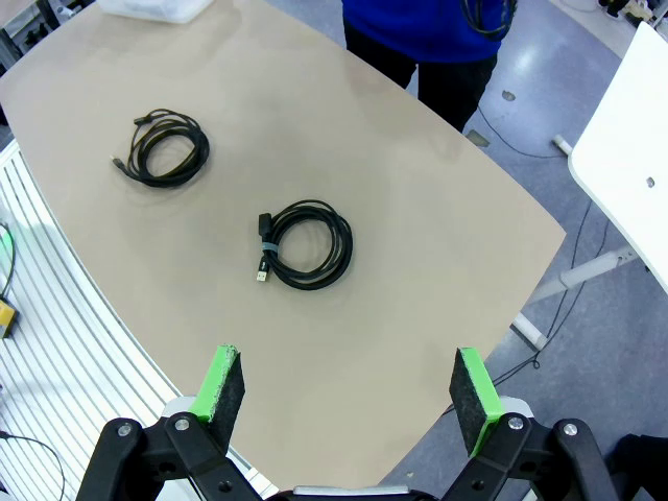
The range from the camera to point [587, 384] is 138.2 cm.
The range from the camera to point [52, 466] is 51.1 cm.
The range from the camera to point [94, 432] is 54.7 cm.
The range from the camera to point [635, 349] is 144.6 cm.
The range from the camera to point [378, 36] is 72.3 cm.
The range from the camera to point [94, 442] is 54.2 cm.
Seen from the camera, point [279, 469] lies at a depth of 43.9 cm.
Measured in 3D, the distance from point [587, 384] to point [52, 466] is 192.1 cm.
